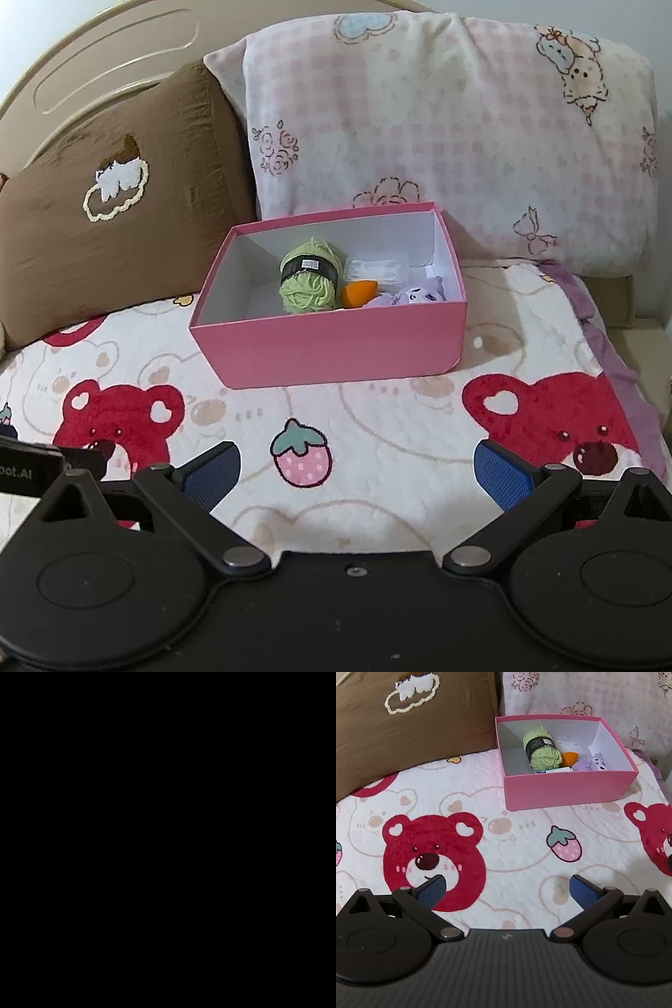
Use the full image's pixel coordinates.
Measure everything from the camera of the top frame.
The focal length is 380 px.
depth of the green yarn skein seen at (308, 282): 0.409 metres
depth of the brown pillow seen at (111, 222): 0.463 metres
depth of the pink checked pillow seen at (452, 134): 0.384 metres
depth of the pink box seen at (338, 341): 0.342 metres
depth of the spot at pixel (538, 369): 0.344 metres
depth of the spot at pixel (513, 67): 0.318 metres
